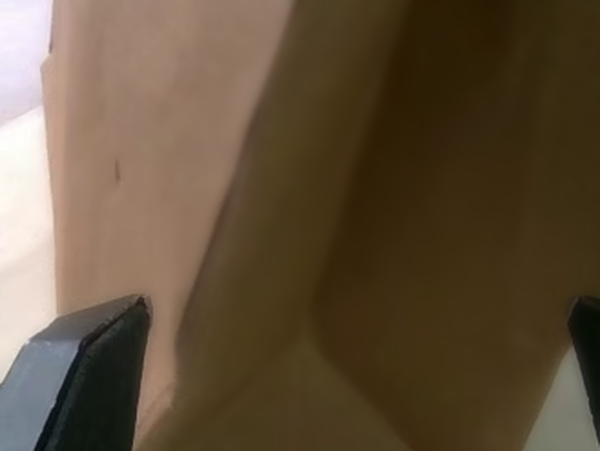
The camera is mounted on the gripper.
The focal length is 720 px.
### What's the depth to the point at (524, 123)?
100 millimeters

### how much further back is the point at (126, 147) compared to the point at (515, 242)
23 millimeters

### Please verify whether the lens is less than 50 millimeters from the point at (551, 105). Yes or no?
no

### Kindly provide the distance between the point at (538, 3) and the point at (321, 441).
90 millimeters

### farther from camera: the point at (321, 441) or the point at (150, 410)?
the point at (321, 441)

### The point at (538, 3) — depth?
92 millimeters

